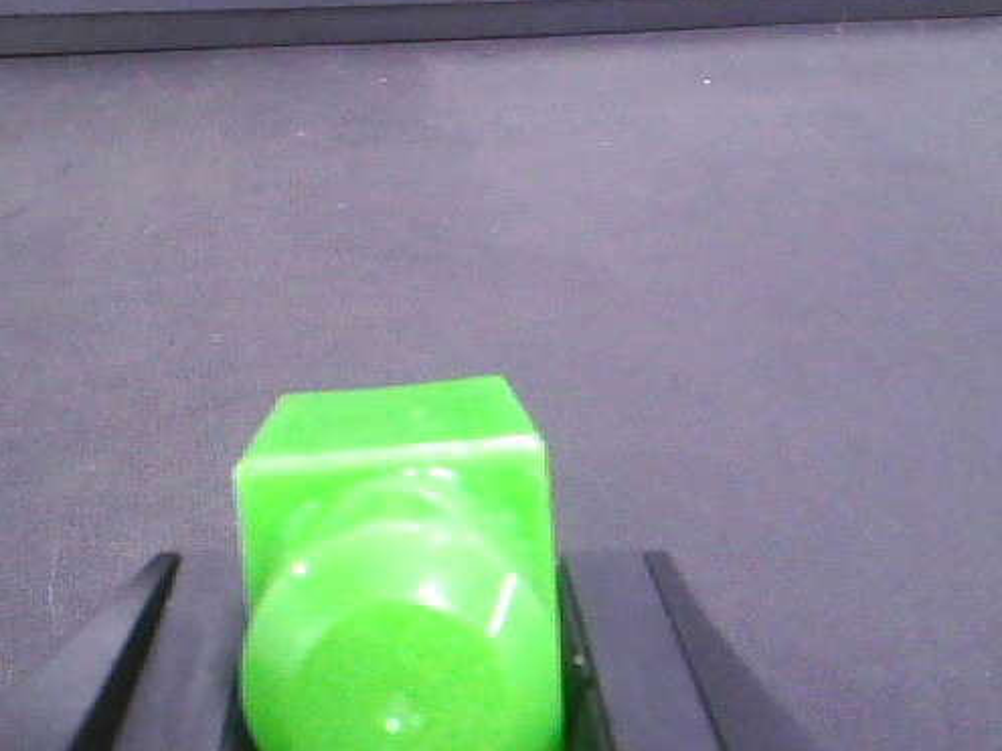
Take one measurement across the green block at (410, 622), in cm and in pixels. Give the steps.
Actual size ≈ 3.0 cm
Edge pixels: (247, 629), (558, 616)
Size in the image = √((558 − 247)² + (629 − 616)²) = 311 px
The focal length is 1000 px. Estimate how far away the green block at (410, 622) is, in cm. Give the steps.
Distance = focal length × actual size / size in the image = 1000 × 3.0 / 311 = 9.6 cm
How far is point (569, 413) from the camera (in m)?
0.624
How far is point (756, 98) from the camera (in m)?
0.958
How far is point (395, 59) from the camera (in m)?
0.992
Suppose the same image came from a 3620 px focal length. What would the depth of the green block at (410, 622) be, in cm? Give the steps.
Distance = focal length × actual size / size in the image = 3620 × 3.0 / 311 = 34.9 cm
